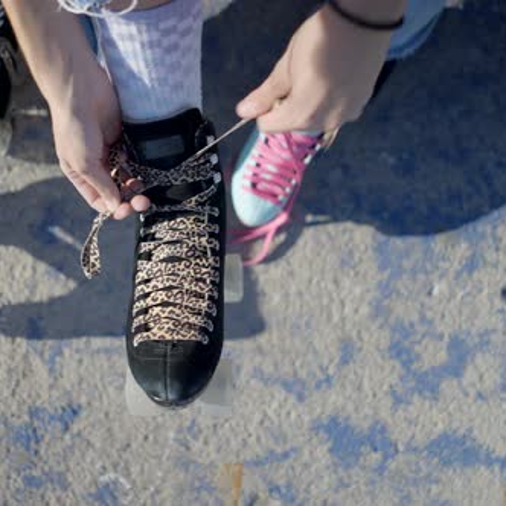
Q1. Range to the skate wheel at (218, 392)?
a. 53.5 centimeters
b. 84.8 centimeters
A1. b.

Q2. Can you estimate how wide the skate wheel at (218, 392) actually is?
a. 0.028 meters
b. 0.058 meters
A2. a.

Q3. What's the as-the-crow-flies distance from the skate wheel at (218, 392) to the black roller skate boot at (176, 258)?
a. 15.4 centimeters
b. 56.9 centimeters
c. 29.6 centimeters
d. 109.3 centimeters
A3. a.

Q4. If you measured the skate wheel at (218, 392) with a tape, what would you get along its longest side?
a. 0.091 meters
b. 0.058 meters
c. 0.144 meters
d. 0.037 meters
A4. b.

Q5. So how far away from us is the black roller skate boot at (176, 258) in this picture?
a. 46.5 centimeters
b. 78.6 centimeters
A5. b.

